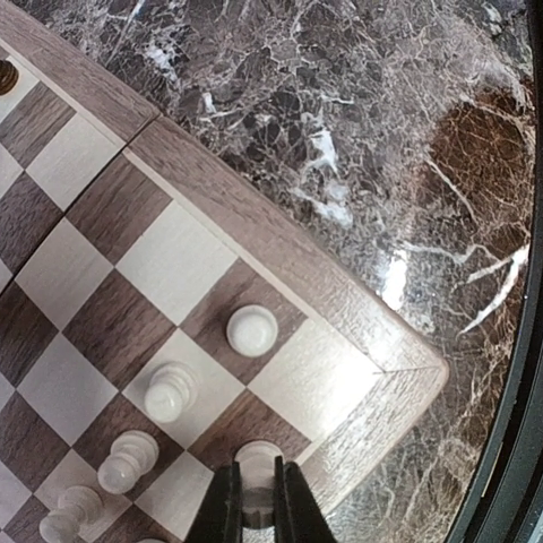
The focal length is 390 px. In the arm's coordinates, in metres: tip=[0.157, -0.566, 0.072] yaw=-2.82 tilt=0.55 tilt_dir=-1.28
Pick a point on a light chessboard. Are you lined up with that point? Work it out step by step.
Light chessboard: pixel (117, 242)
Where the gripper would land: (258, 472)
Offset right in the image ≈ -0.046 m
Offset up in the image ≈ 0.069 m
Image right, in the arm's axes = (cos(yaw), sin(yaw)) = (cos(-2.82), sin(-2.82)) = (-0.949, -0.316)
Image up, in the arm's axes = (-sin(yaw), cos(yaw)) = (0.316, -0.949)
Move = offset right × image right + offset up × image up = -0.046 × (-0.949, -0.316) + 0.069 × (0.316, -0.949) = (0.065, -0.051) m
Goal = tip + move = (0.157, -0.566) + (0.065, -0.051) = (0.222, -0.617) m
Distance to move = √(0.065² + (-0.051)²) = 0.083 m
Lined up (within 0.02 m)? 0.083 ≥ 0.02, so no
